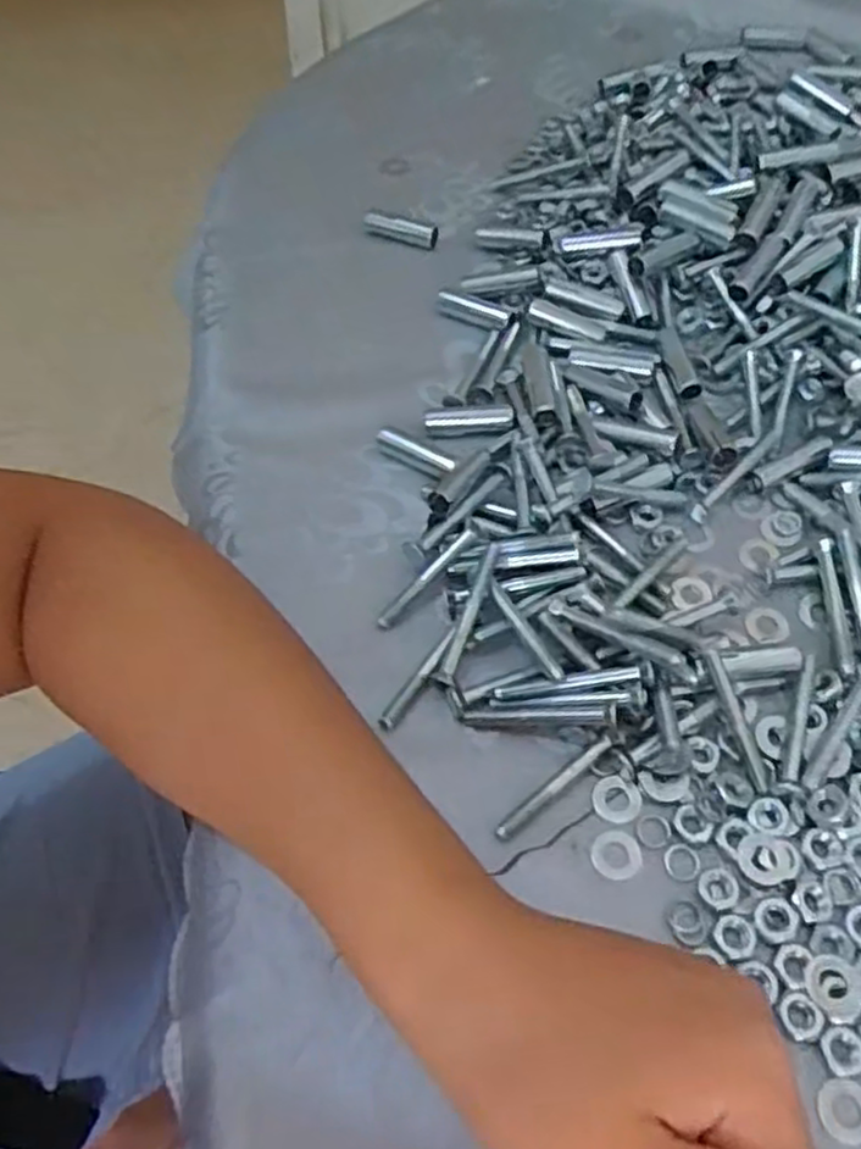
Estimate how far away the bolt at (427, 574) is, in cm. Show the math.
Edge pixels: (473, 530), (379, 626)
True span ≈ 5.3 cm
Apparent span = √((473 - 379)² + (626 - 530)²) = 134 px
Focal length ≈ 860 px
Depth = focal length · true span / apparent span = 860 · 5.3 / 134 = 34.0 cm
